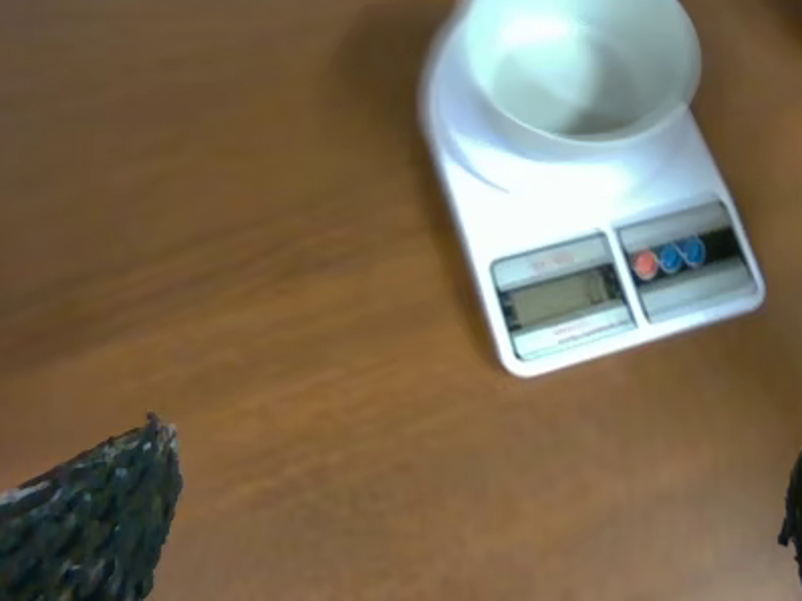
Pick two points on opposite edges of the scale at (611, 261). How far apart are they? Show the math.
Actual span ~ 15.3 cm
Edge pixels: (454, 217), (699, 136)
Apparent span = sqrt((699 - 454)**2 + (217 - 136)**2) = 258 px
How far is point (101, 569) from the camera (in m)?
0.079
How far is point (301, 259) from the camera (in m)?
0.361
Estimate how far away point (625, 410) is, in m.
0.345
